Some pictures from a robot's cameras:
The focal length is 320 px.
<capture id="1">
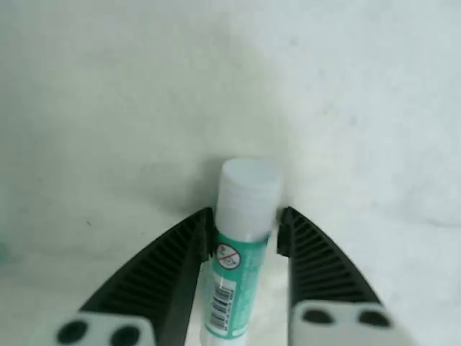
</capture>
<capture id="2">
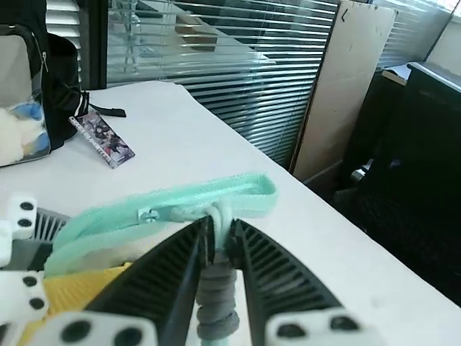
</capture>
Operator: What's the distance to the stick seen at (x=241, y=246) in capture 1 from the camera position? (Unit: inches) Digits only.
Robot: 4.7
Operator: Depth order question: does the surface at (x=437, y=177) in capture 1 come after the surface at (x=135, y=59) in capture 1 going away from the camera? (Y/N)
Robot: Y
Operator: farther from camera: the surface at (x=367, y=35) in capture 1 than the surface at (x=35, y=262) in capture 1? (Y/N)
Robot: N
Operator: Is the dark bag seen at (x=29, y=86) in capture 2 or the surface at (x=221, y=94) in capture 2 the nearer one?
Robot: dark bag seen at (x=29, y=86) in capture 2
